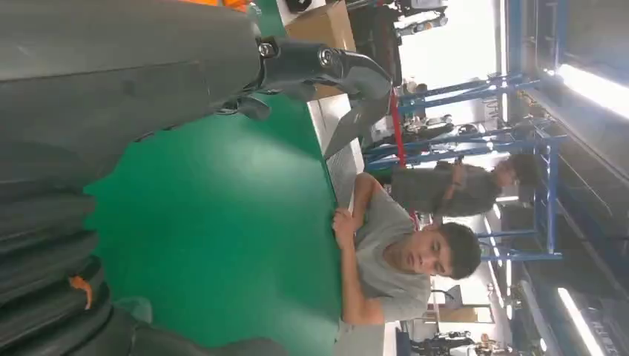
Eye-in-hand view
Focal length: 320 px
how much farther is the spot at pixel (367, 210) compared to the spot at pixel (443, 255)
No need to be exact.
12 inches
Which of these is closer to the viewer: the spot at pixel (358, 193) or the spot at pixel (436, 270)?
the spot at pixel (436, 270)
Estimate the camera's range to the spot at pixel (370, 239). No need to be exact.
40 inches
Need to know the nearer one: the spot at pixel (386, 215) or the spot at pixel (133, 303).
the spot at pixel (133, 303)
How far is it from the spot at pixel (386, 215) over to the spot at pixel (358, 193)? No need to be exact.
5 inches
Estimate the distance that separates the spot at pixel (367, 210) and the spot at pixel (133, 303). No need to be exact.
36 inches
